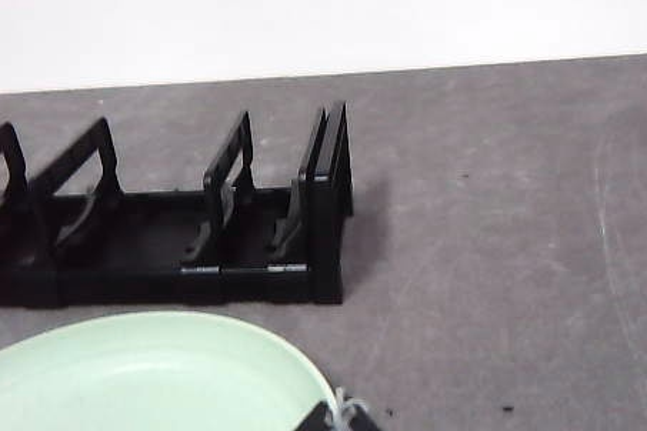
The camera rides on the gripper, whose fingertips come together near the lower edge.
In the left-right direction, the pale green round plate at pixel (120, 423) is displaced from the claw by 3.8 inches to the left.
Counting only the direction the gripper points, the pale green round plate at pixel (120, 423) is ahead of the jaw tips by 5.1 inches.
